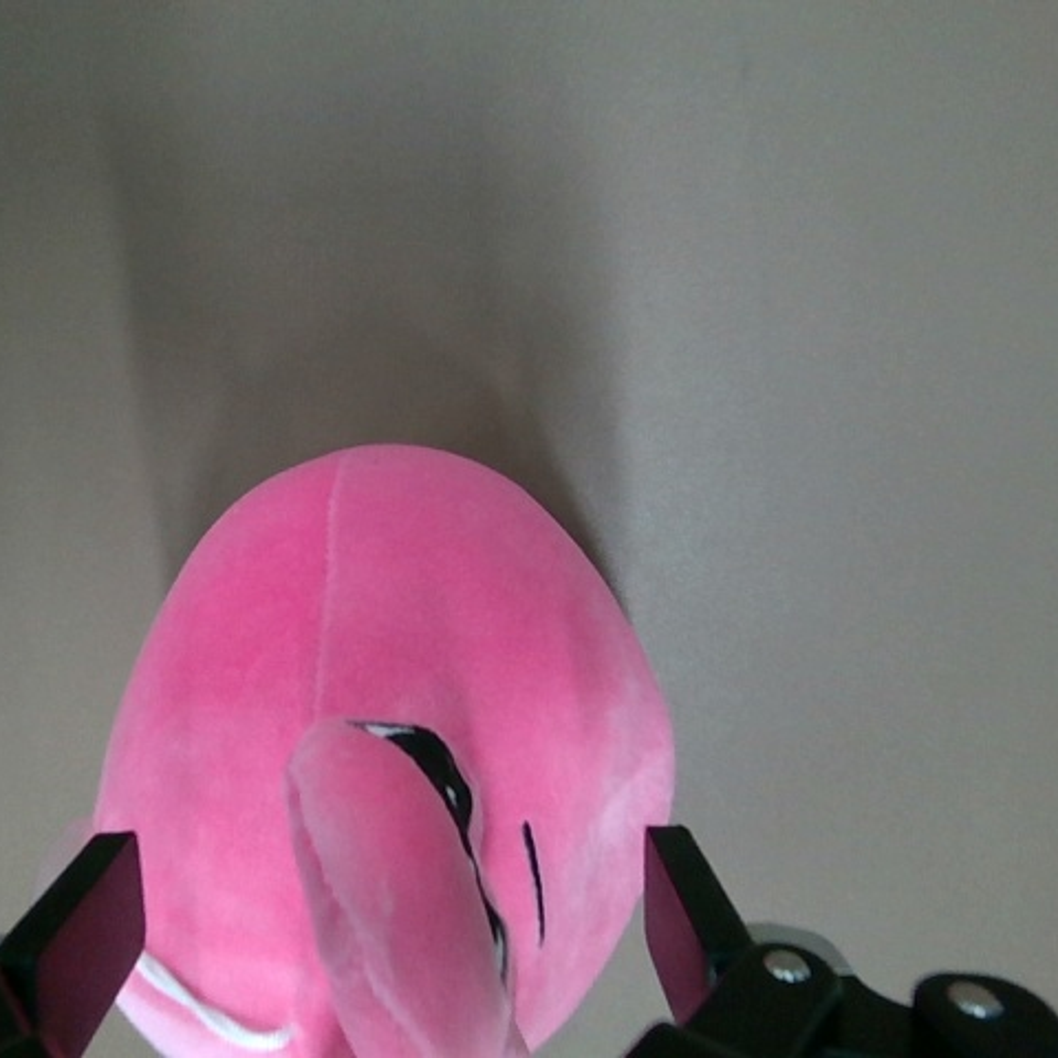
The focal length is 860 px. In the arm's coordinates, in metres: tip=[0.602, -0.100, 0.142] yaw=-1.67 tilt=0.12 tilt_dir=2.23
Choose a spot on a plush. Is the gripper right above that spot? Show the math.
Plush: at (389, 765)
Going straight down, the gripper lands at: (394, 842)
Error right in the image: about 0.001 m
Error up in the image: about 0.022 m
Image right, in the arm's axes = (cos(yaw), sin(yaw)) = (cos(-1.67), sin(-1.67)) = (-0.099, -0.995)
Image up, in the arm's axes = (-sin(yaw), cos(yaw)) = (0.995, -0.099)
Move = error right * image right + error up * image up = 0.001 * (-0.099, -0.995) + 0.022 * (0.995, -0.099) = (0.022, -0.003) m
Goal = tip + move = (0.602, -0.100) + (0.022, -0.003) = (0.624, -0.103) m
Distance to move = sqrt(0.022^2 + (-0.003)^2) = 0.022 m
Lined up (within 0.02 m)? 0.022 >= 0.02, so no
